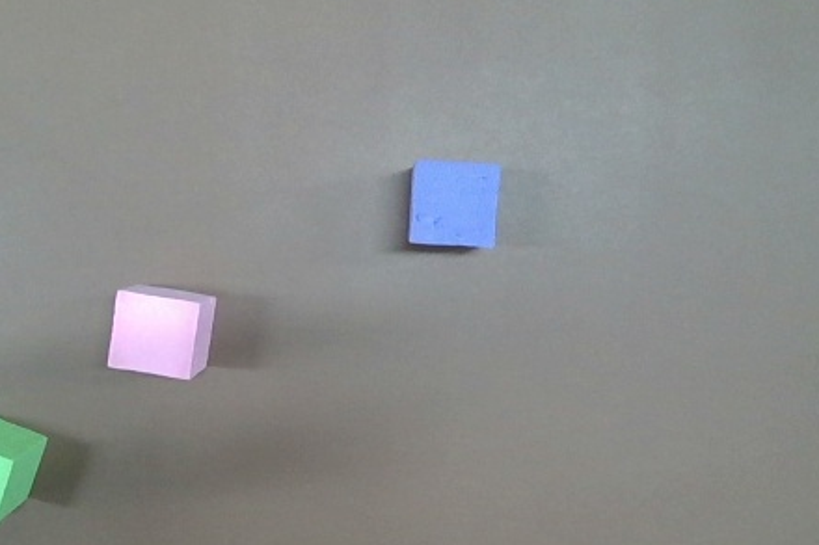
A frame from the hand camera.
If the items were listed from top to bottom as they appear in the image, would the purple block located at <455, 192> come after the pink block located at <161, 335>?
no
If the robot grabbed the pink block located at <161, 335> when it meant to grab the purple block located at <455, 192>, did it err to the right or left?
left
Measuring distance in pixels from the image's bottom edge, which of the purple block located at <455, 192> or the pink block located at <161, 335> is farther?
the purple block
As a shutter curtain closes across the frame starting from the left, which is hidden last, the purple block located at <455, 192> or the pink block located at <161, 335>?
the purple block
